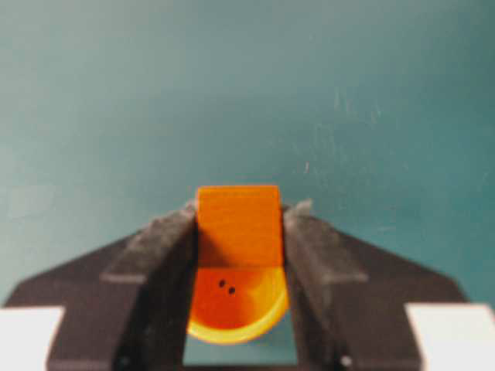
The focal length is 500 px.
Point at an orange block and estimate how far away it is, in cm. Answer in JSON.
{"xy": [237, 226], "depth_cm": 13.9}
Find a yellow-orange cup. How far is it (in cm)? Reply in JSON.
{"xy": [236, 307], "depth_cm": 22.9}
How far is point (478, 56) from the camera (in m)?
0.293
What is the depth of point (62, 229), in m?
0.264
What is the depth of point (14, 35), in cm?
29.5
